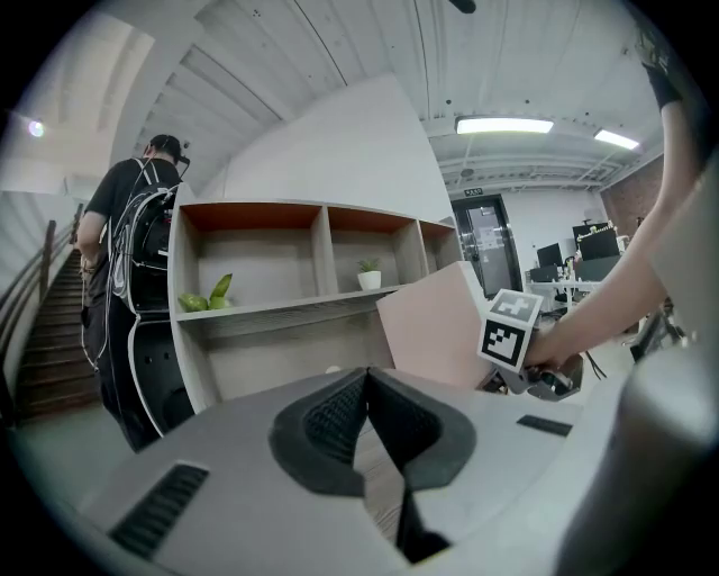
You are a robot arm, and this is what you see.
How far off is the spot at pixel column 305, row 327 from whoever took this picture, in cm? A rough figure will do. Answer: 43 centimeters
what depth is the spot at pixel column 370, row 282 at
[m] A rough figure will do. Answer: 0.45 meters
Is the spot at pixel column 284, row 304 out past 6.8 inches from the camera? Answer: yes
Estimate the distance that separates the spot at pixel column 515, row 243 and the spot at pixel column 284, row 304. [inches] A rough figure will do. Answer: 156 inches
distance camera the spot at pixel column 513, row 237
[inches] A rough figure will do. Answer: 102 inches
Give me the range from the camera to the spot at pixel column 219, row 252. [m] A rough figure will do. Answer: 0.35 meters
